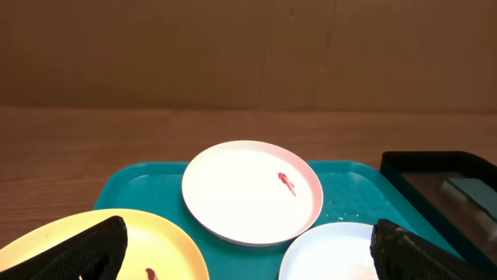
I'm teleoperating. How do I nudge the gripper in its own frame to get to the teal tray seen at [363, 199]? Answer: Right 6.5 inches, down 6.5 inches and forward 8.7 inches
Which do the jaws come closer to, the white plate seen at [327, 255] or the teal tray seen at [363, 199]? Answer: The white plate
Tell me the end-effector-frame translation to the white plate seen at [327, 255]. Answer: Right 3.3 inches, down 6.3 inches and forward 4.7 inches
